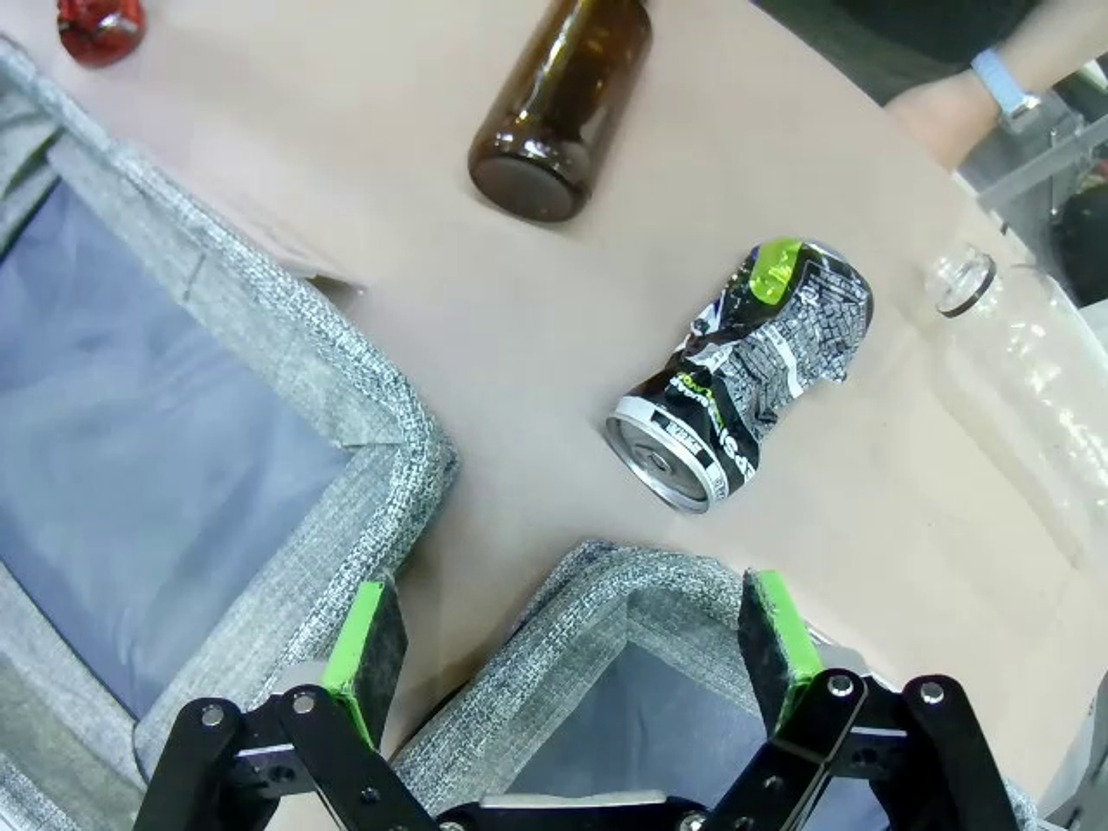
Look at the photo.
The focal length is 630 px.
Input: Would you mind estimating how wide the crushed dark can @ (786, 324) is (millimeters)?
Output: 54 millimeters
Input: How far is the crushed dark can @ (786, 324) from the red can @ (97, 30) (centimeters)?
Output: 39.2 centimeters
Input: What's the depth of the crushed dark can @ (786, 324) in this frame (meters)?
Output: 0.252 meters
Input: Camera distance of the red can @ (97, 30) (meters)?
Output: 0.229 meters
